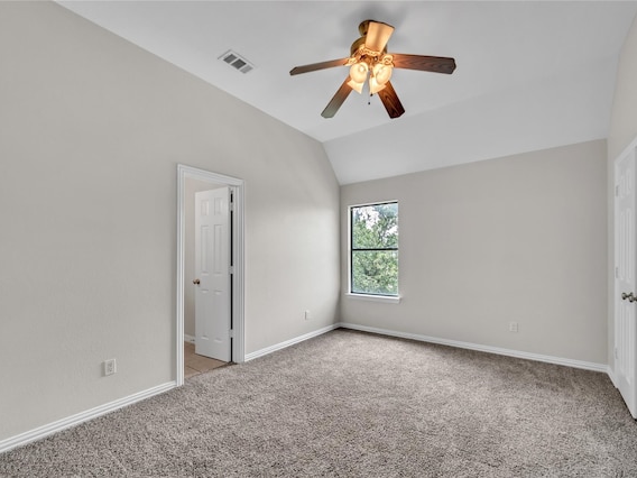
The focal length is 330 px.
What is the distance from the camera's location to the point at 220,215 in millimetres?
3888

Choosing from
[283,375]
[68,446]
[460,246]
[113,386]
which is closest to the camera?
[68,446]

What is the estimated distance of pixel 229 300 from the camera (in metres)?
3.80

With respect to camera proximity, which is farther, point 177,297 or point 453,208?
point 453,208

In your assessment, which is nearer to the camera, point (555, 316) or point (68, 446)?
point (68, 446)

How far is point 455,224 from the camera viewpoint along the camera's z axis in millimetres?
4169

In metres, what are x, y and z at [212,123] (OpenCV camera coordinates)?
(-1.10, -1.20, 3.45)

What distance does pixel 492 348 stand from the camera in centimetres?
387

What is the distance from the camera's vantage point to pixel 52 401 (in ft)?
7.78

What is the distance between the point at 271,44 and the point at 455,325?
3785 mm

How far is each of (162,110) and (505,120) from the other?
3495 mm

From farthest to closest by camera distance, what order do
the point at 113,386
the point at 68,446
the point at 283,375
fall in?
the point at 283,375 → the point at 113,386 → the point at 68,446

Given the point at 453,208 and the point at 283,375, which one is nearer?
the point at 283,375

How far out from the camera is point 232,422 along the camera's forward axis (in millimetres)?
2460

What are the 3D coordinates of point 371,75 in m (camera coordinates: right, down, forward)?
(0.39, -1.18, 2.33)

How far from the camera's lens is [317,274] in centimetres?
483

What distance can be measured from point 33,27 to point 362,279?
4.44 m

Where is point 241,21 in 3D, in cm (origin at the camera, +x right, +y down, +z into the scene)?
(-56, -161, 245)

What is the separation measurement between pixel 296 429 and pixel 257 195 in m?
2.53

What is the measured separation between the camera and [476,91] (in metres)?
3.23

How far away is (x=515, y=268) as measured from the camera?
12.3 ft

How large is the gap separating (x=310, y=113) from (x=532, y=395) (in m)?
3.68

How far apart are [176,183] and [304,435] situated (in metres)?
2.41
